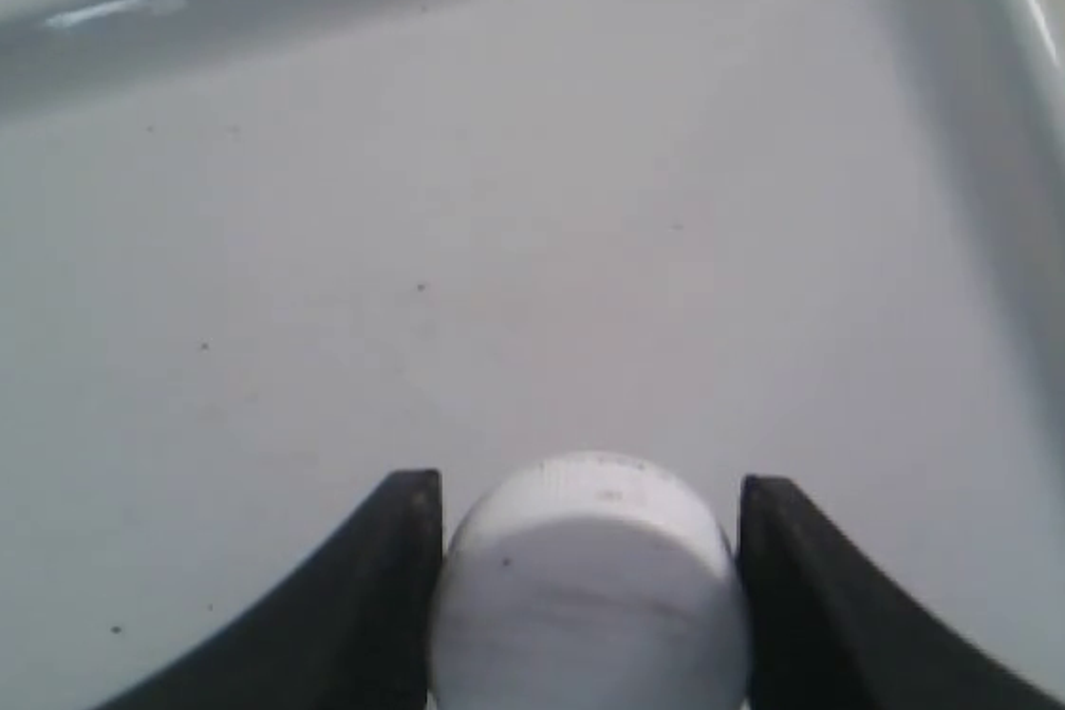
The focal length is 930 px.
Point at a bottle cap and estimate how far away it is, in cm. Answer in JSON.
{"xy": [589, 629], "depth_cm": 9.6}
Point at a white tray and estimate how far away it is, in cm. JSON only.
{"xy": [557, 168], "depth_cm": 15.7}
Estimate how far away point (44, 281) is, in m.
0.156
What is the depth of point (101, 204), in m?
0.158
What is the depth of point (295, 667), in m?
0.072
